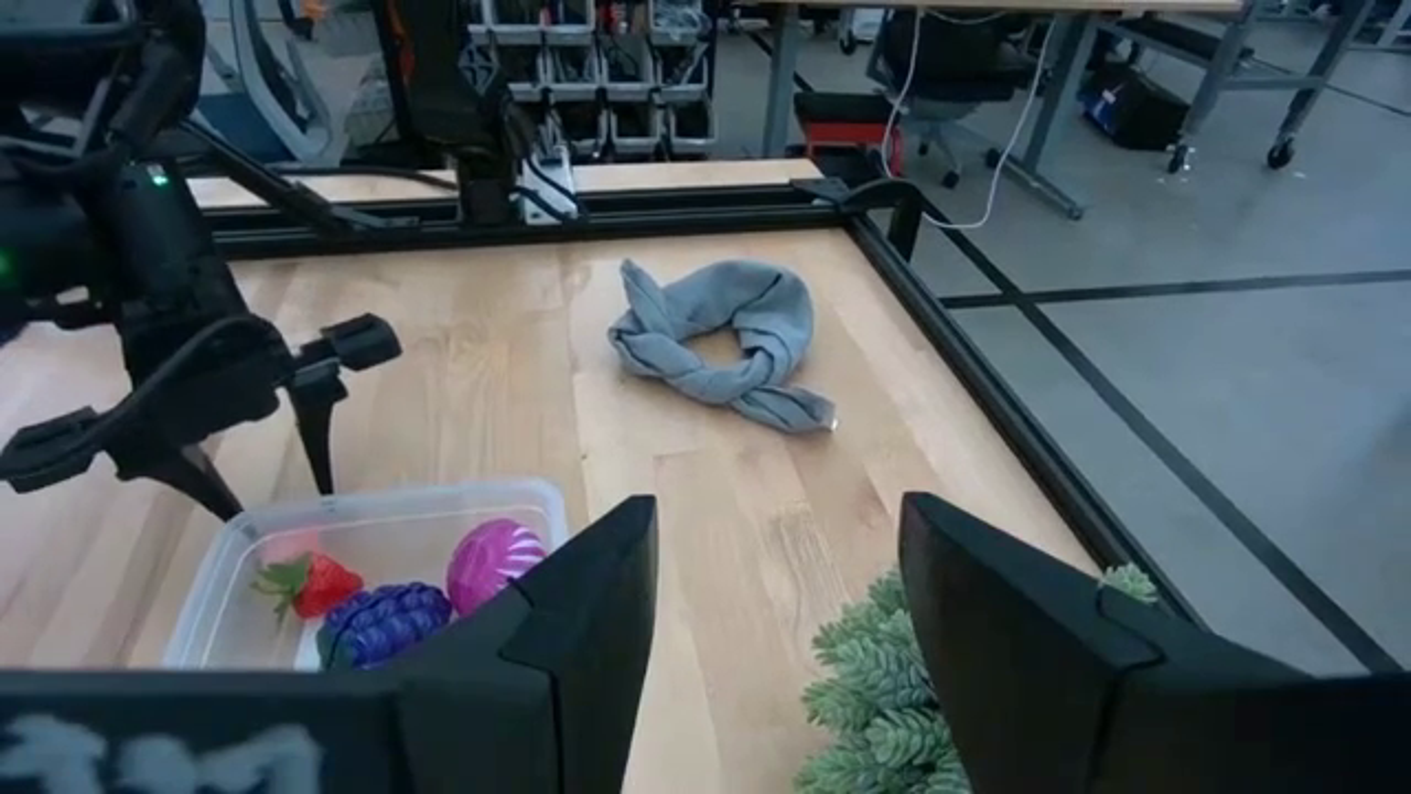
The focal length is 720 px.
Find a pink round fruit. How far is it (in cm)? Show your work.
Pixel: (497, 554)
Edge pixels: (445, 591), (529, 529)
Size in pixels = sqrt((529 - 445)**2 + (591 - 529)**2) = 104 px
Real size ~ 5.0 cm
Depth = focal length * real size / size in pixels = 720 * 5.0 / 104 = 34.6 cm
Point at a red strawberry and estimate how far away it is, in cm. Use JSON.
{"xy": [311, 583], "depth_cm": 36.2}
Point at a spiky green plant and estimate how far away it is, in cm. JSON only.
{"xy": [889, 757], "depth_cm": 23.5}
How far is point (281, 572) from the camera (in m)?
0.364
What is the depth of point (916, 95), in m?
2.817
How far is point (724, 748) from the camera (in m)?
0.337
